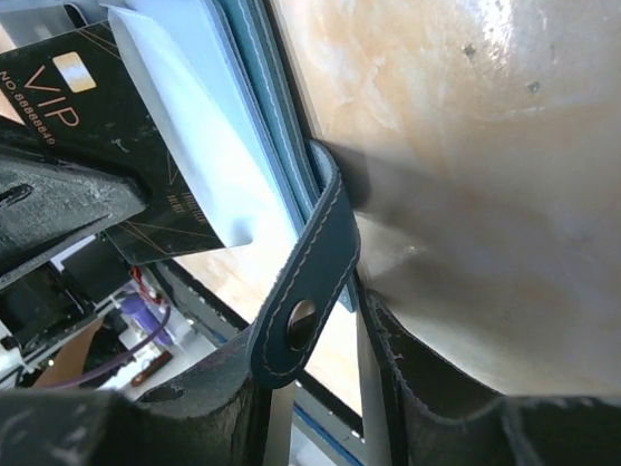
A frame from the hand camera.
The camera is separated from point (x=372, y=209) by 0.11m.
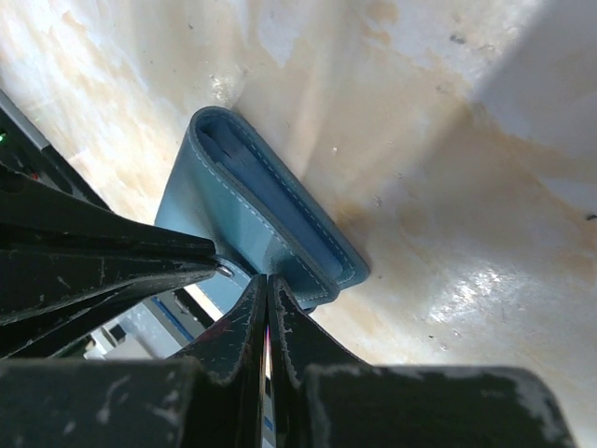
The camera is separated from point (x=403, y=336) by 0.14m.
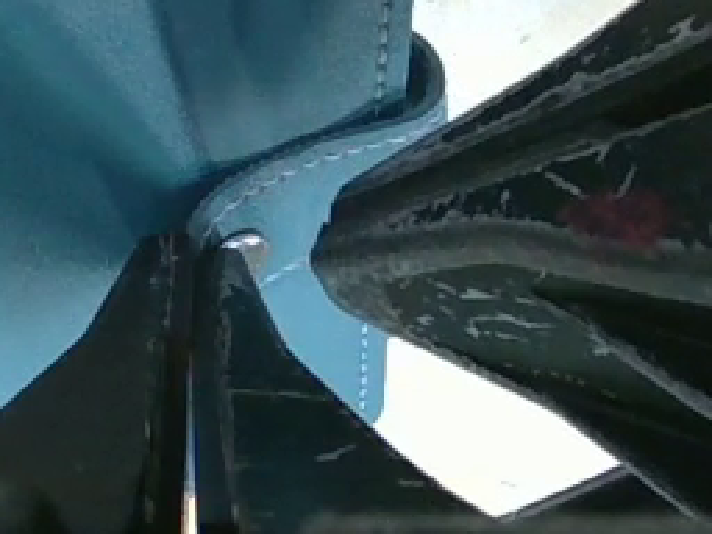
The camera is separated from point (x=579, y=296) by 0.11m.
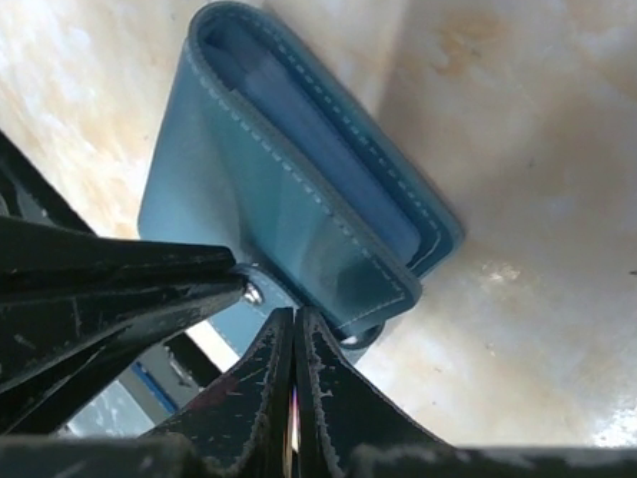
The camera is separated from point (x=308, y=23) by 0.13m.
